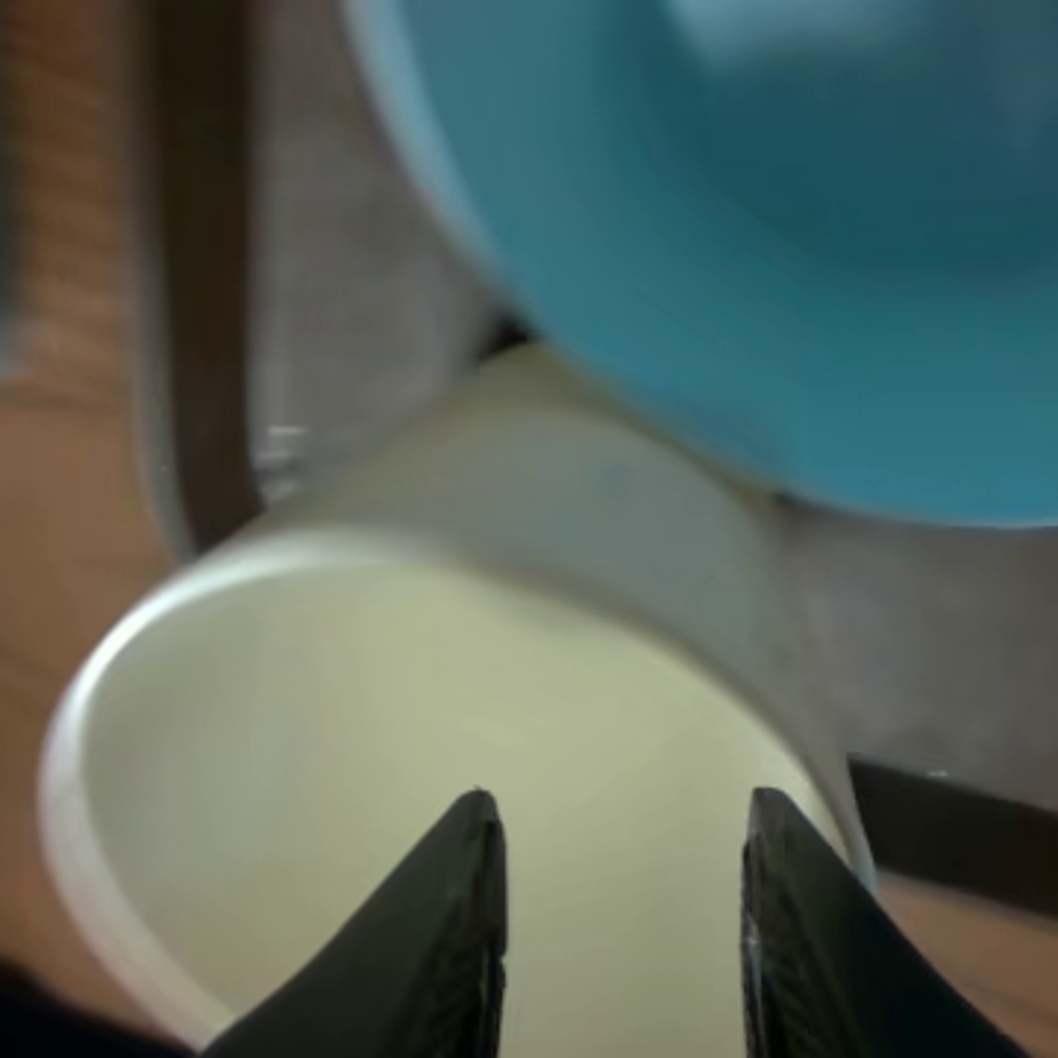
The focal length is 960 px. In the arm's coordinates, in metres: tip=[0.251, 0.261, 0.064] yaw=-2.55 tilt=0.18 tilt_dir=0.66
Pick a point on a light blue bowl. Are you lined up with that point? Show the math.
Light blue bowl: at (1027, 263)
Where the gripper would land: (692, 546)
Gap right in the picture: about 0.043 m
Gap up in the picture: about 0.050 m
Picture right, in the arm's axes = (cos(yaw), sin(yaw)) = (cos(-2.55), sin(-2.55)) = (-0.830, -0.558)
Picture up, in the arm's axes = (-sin(yaw), cos(yaw)) = (0.558, -0.830)
Move = gap right * picture right + gap up * picture up = 0.043 * (-0.830, -0.558) + 0.050 * (0.558, -0.830) = (-0.008, -0.065) m
Goal = tip + move = (0.251, 0.261) + (-0.008, -0.065) = (0.243, 0.196) m
Distance to move = sqrt((-0.008)^2 + (-0.065)^2) = 0.065 m
Lined up (within 0.02 m)? 0.065 >= 0.02, so no
